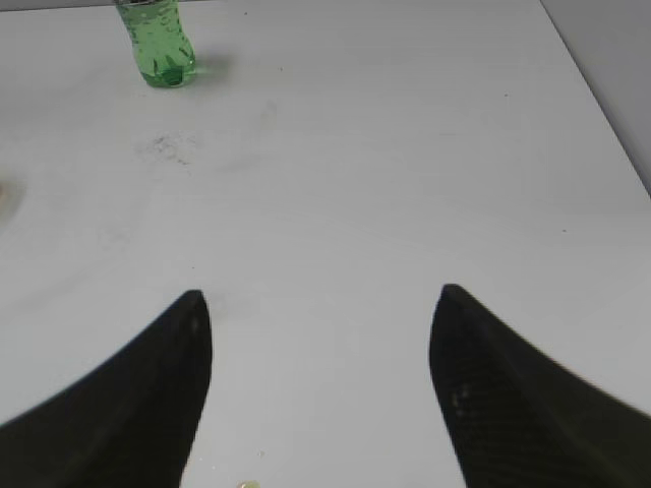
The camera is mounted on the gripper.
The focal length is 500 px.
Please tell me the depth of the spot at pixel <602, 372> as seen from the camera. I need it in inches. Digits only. 13.4
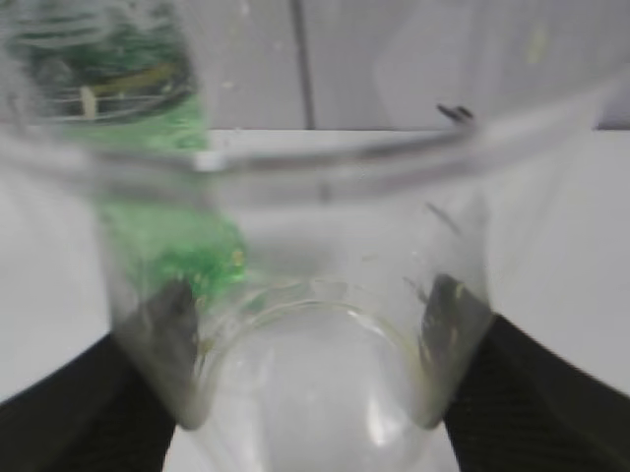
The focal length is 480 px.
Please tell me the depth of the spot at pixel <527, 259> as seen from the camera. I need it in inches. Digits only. 9.3
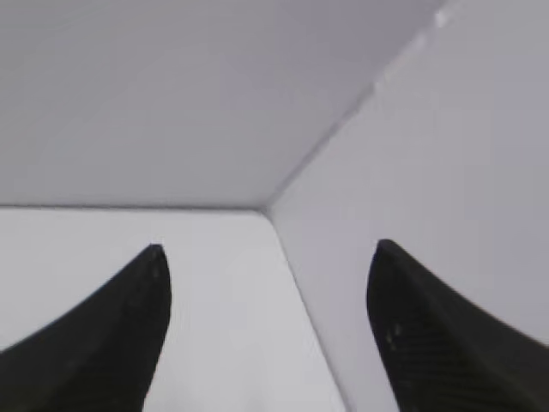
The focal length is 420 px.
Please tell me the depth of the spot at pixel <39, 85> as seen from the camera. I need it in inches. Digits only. 10.5
